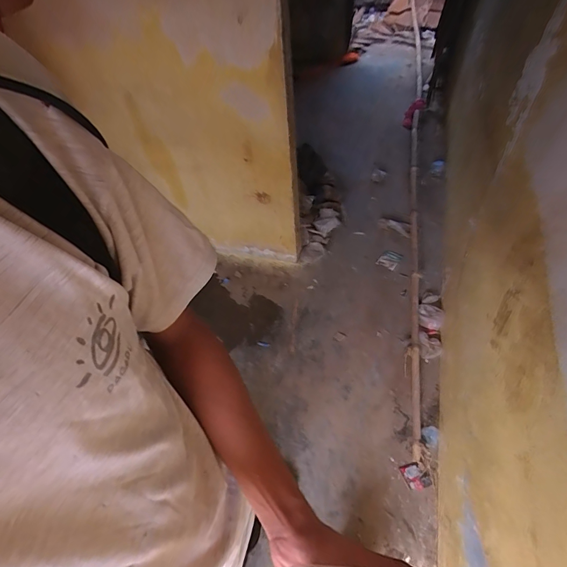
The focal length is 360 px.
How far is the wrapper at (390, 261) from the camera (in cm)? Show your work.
Endpoints: (380, 256), (399, 265)
Physical span ~ 11.5 cm
Span in pixels = sqrt((399 - 380)**2 + (265 - 256)**2) = 21 px
Distance from the camera = focal length * physical span / span in pixels = 360 * 11.5 / 21 = 197.1 cm
